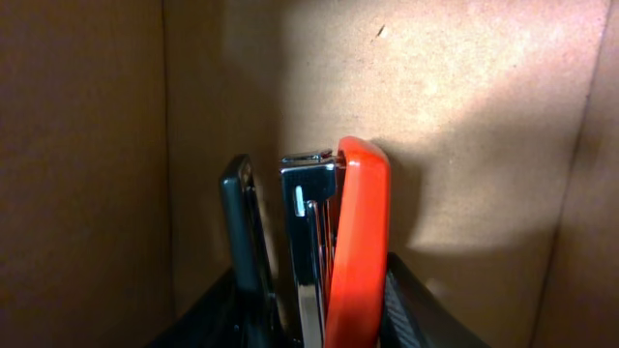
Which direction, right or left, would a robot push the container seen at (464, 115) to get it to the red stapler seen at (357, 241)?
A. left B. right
A. left
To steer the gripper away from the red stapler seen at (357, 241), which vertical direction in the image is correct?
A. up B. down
B. down
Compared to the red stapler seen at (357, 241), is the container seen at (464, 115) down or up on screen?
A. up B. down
A. up
